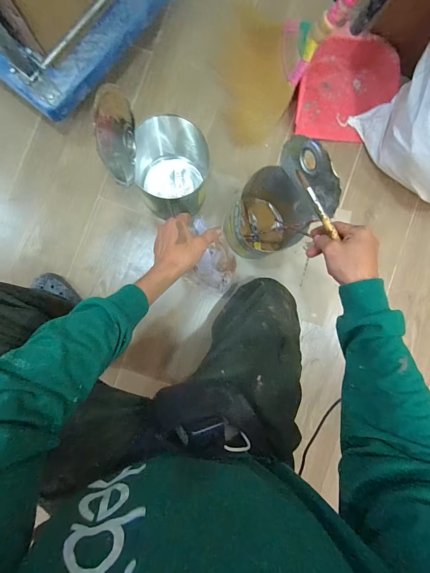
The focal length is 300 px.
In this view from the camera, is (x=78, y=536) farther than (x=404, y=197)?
No

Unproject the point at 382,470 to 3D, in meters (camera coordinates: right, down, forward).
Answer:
(0.187, 0.206, 0.339)

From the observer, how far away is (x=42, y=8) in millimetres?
519

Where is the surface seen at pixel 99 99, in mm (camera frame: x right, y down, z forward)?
(-176, -285, 462)

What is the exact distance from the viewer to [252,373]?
55.2 cm

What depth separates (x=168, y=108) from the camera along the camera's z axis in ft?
2.578

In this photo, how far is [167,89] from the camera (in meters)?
0.795

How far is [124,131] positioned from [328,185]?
1.195 ft

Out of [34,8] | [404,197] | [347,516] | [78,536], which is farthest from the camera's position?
[404,197]

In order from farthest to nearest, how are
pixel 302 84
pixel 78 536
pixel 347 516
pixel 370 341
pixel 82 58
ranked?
1. pixel 302 84
2. pixel 82 58
3. pixel 370 341
4. pixel 347 516
5. pixel 78 536

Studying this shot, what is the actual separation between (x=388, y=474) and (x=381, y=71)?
92.1 centimetres

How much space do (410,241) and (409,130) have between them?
0.322 metres

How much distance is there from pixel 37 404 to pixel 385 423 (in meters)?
0.390

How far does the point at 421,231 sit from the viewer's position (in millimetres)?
833

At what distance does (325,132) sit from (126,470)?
2.843 feet

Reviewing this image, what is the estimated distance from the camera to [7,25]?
0.502 metres

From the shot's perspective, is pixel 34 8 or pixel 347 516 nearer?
pixel 347 516

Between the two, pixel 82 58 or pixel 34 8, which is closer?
pixel 34 8

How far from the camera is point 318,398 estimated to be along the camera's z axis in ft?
2.665

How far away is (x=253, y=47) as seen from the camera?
2.670ft

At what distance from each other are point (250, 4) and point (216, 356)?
0.926 meters

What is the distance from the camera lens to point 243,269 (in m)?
0.794

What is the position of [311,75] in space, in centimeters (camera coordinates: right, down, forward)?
(24.8, -54.2, 77.9)
